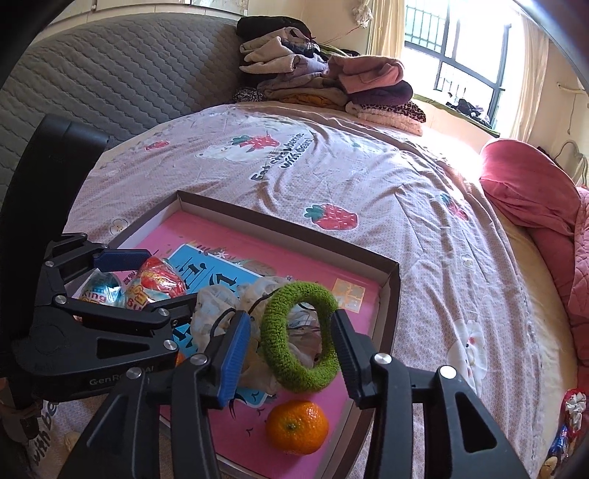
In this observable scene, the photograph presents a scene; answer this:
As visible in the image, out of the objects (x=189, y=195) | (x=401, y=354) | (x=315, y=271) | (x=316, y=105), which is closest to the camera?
(x=401, y=354)

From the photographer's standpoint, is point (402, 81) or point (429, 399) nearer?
point (429, 399)

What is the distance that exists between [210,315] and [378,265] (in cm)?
17.2

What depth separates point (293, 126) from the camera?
1.878 feet

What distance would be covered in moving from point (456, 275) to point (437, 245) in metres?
0.058

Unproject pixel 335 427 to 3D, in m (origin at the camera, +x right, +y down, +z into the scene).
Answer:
(0.032, 0.125, 0.130)

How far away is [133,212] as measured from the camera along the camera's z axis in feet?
0.894

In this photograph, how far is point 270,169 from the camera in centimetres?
37.4

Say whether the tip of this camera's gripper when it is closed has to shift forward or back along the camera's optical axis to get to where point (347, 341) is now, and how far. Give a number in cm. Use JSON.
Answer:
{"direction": "back", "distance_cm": 3.8}

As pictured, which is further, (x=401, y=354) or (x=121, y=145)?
(x=121, y=145)

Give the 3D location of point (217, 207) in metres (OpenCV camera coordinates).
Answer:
(-0.094, -0.064, 0.271)

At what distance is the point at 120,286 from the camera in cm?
15.1

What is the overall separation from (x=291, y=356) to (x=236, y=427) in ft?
0.252

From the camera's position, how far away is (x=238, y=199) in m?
0.318

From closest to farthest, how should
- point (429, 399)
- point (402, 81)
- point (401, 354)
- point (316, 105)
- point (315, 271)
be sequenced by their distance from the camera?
point (429, 399) < point (401, 354) < point (315, 271) < point (402, 81) < point (316, 105)

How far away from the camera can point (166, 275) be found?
0.160m

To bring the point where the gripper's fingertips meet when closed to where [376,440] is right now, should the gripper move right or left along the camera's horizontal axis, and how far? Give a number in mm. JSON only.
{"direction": "right", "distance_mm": 22}

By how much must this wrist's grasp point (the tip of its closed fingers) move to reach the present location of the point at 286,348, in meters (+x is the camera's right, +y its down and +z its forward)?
(-0.005, 0.016, -0.005)

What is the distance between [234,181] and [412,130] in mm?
923

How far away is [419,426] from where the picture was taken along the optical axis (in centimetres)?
12.6

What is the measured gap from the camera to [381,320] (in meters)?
0.191

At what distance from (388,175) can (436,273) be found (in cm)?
23.8

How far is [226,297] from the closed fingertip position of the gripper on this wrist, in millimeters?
49

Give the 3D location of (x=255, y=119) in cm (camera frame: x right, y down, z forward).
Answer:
(-11.3, -42.5, 59.5)

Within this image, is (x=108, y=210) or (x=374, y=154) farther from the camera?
(x=374, y=154)

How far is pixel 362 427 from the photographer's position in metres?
0.114

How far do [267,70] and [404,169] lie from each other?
3.001 ft
